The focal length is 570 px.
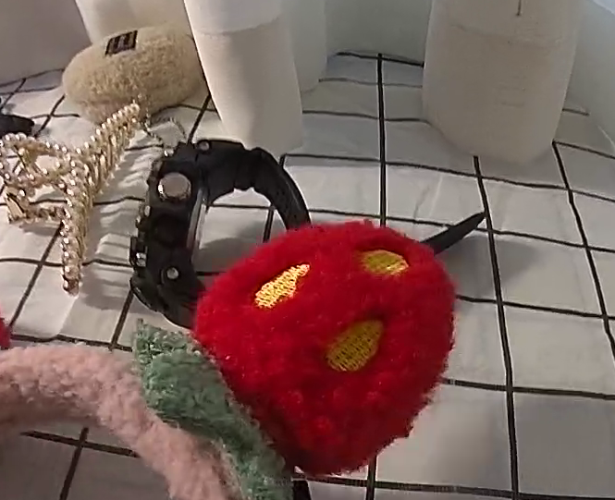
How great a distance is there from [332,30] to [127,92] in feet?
0.46

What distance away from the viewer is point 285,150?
27.2 centimetres

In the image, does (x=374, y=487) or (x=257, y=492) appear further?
(x=374, y=487)

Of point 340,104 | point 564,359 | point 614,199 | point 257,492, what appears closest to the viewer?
point 257,492

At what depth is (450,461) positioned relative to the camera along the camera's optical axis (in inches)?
6.67

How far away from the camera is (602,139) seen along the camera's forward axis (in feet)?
0.99

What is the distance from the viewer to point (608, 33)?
275 mm

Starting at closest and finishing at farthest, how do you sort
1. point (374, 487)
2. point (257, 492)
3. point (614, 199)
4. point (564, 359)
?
point (257, 492)
point (374, 487)
point (564, 359)
point (614, 199)

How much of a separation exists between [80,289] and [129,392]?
0.389 ft

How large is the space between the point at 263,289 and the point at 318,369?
0.88 inches

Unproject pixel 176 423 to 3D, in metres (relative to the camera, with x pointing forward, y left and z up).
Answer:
(0.102, 0.025, -0.033)

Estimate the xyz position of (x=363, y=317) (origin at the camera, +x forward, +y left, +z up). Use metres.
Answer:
(0.113, -0.011, -0.013)

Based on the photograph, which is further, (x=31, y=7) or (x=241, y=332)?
(x=31, y=7)

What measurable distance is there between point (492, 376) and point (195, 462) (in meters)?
0.13

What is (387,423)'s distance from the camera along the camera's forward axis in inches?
4.32

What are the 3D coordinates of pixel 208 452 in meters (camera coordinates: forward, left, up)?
(0.101, 0.018, -0.038)

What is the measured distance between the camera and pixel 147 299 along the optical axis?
0.19 meters

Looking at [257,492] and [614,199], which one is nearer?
[257,492]

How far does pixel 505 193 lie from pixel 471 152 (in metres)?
0.03

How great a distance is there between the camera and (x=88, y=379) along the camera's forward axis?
0.376ft

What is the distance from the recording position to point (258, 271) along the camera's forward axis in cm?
12.5

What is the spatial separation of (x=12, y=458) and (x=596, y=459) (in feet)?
0.66

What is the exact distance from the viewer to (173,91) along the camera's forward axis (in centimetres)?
29.2
